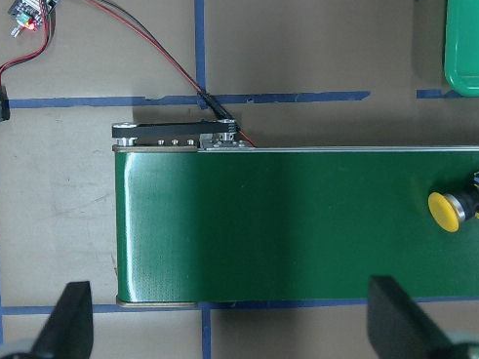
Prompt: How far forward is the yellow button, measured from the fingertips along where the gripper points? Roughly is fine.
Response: 264 millimeters

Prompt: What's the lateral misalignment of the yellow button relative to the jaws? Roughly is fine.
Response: Right: 226 millimeters

